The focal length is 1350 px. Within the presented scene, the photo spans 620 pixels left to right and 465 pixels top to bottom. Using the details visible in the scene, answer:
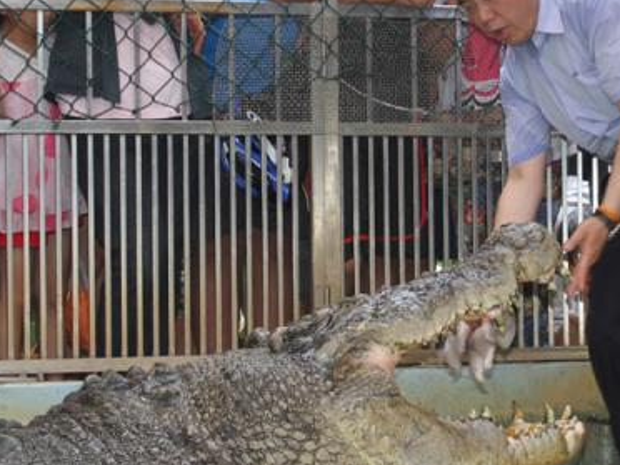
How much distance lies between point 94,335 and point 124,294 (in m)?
0.18

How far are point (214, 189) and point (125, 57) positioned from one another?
1.92 ft

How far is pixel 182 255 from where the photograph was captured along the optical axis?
4969mm

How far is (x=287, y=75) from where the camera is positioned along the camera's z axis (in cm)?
507

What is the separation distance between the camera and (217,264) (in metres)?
4.95

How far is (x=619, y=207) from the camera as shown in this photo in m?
4.35

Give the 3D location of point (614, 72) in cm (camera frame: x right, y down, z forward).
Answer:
(98, -52, 444)

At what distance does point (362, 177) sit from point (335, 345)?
1456 millimetres

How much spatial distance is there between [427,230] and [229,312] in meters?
0.84

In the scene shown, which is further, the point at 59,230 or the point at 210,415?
the point at 59,230

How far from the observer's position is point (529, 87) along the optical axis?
4796 millimetres

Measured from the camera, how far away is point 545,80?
15.5ft

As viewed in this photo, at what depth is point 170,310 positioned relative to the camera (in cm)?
488

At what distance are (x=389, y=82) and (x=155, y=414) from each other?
6.73ft

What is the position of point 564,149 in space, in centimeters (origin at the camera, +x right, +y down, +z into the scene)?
(98, -32, 531)

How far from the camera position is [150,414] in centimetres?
359

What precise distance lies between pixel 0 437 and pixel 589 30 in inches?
92.3

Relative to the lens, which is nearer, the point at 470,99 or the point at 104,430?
the point at 104,430

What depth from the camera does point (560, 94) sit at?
185 inches

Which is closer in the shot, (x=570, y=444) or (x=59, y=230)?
(x=570, y=444)

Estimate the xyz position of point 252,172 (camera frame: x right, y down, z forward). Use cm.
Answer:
(-22, -22, 506)
